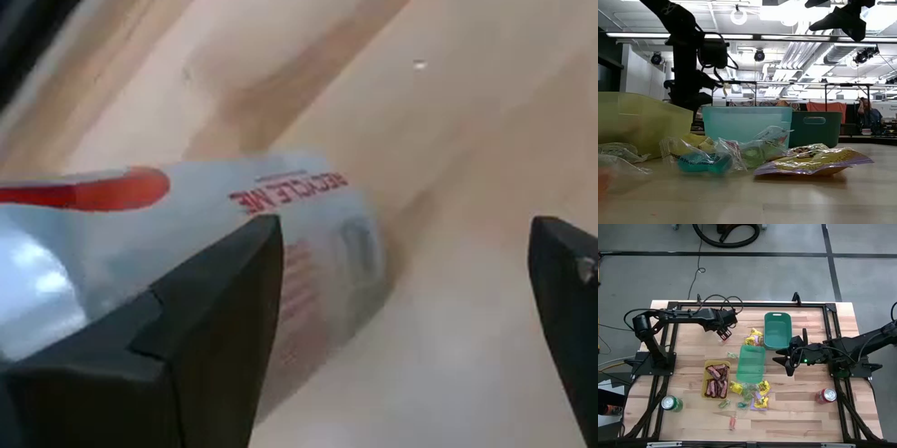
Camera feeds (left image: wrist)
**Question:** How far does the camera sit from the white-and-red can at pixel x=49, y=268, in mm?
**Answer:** 87mm

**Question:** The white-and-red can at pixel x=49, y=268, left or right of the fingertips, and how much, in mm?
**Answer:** left: 56mm

